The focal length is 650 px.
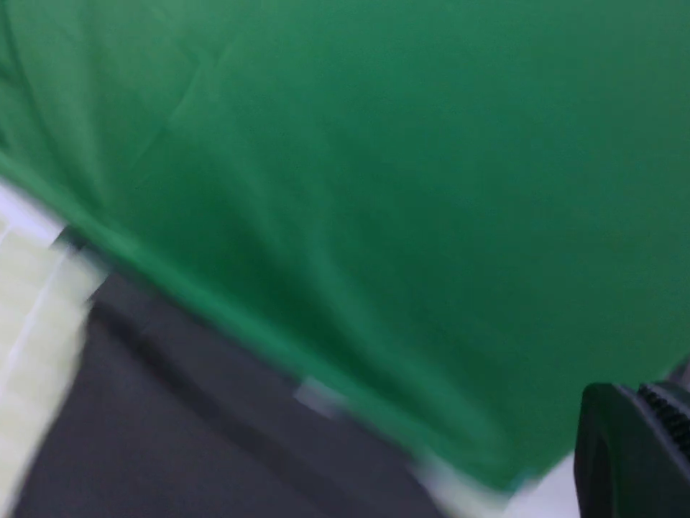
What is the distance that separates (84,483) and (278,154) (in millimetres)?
360

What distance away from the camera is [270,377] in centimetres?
66.9

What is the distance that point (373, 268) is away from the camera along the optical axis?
2.413 ft

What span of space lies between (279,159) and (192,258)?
0.470 feet

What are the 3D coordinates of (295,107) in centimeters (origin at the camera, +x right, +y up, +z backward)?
(-4.8, 14.8, -64.0)

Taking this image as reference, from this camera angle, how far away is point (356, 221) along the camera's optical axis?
70.4 cm

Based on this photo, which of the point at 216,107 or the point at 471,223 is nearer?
the point at 216,107

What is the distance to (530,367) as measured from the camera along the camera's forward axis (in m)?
0.815

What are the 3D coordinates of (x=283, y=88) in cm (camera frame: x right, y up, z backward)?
(-5.9, 16.3, -63.0)

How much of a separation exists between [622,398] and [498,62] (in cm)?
54.8

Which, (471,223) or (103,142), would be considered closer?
(103,142)

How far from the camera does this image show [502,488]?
89.1 cm

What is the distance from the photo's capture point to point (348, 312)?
75.4 centimetres

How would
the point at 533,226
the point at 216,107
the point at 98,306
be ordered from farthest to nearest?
the point at 533,226 → the point at 216,107 → the point at 98,306

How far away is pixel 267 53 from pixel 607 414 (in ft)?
1.861

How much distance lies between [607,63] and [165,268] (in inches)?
18.52

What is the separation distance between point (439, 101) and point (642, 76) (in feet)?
0.611

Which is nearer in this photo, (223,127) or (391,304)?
(223,127)

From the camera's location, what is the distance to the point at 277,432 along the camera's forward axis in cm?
60.5

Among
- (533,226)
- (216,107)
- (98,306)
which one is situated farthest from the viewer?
(533,226)

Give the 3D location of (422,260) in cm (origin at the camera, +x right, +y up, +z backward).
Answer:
(8.8, -0.2, -73.3)

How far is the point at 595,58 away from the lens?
0.582 meters

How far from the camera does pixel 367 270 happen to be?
736mm
